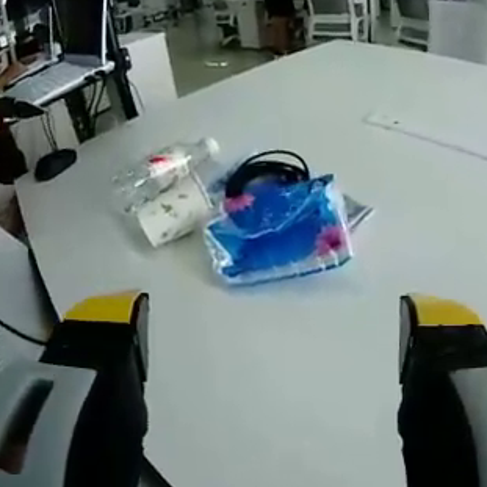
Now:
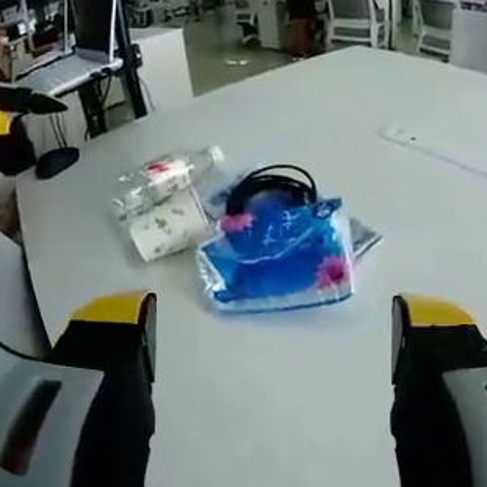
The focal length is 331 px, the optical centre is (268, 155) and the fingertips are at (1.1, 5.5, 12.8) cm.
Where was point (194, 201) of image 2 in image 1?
[197, 185]
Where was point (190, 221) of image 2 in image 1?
[194, 204]
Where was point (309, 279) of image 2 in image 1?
[309, 248]
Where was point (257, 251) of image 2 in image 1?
[259, 226]
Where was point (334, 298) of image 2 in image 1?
[333, 263]
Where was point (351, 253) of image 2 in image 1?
[346, 223]
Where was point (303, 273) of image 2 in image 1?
[303, 243]
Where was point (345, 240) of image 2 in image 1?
[340, 210]
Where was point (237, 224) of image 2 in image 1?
[238, 205]
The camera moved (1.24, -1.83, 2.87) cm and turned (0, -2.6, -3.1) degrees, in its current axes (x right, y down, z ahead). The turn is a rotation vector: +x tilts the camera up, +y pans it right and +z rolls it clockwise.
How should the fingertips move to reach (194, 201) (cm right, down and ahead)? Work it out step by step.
Same point in image 1: (197, 185)
Lens distortion: small
With the camera's turn undone = (197, 185) rotated by (0, 2.6, 3.1) degrees = (211, 181)
Disparity in y = 181 - 201 = -20 px
Pixels from centre = 181 - 155 = 26 px
Depth = (focal length * move down - pixels from centre * move ahead) / disparity = (331 * (-1.83) - 26 * 2.87) / (-20) = (-605.73 - 74.62) / (-20) = -680.35 / (-20) = 34.0 cm
Right of the camera ≈ -7.7 cm
Down from the camera ≈ 4.9 cm
From the fingertips = (right, down, depth) - fingertips = (-7.7, 4.9, 34.0) - (1.1, 5.5, 12.8) = (-8.8, -0.6, 21.2) cm
Between the fingers? no
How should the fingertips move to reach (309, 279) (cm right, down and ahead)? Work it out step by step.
Same point in image 1: (309, 248)
Lens distortion: too large to triangulate
Depth by eye ≈ 27.2 cm
Right of the camera ≈ 3.5 cm
Down from the camera ≈ 10.8 cm
From the fingertips = (right, down, depth) - fingertips = (3.5, 10.8, 27.2) - (1.1, 5.5, 12.8) = (2.4, 5.3, 14.4) cm
Between the fingers? no
